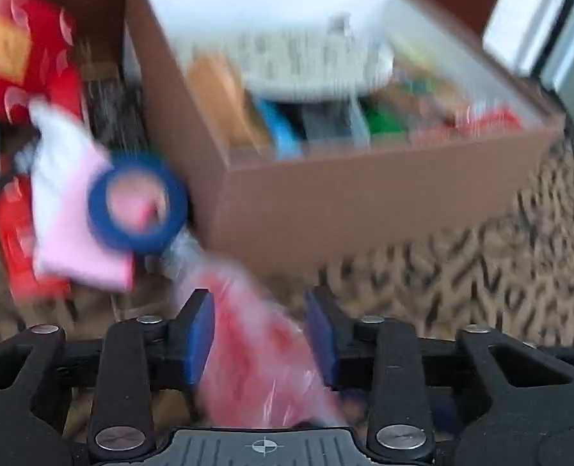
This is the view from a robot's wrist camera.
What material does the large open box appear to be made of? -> The box appears to be made of brown cardboard.
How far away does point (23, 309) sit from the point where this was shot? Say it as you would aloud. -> Twenty-five centimetres
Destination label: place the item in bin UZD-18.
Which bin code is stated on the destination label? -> The destination label states bin UZD-18.
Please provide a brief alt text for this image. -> A gripper's dark fingers reach towards assorted items lying beside an open box on a speckled surface.
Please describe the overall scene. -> An open box holding assorted items stands on a tan surface with dark speckles. Several colourful objects, including a blue ring and a translucent reddish item, lie to its left and in front of it. Dark gripper parts are visible along the bottom edge of the view.
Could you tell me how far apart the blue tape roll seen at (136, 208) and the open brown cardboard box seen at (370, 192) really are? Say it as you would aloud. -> Fourteen centimetres
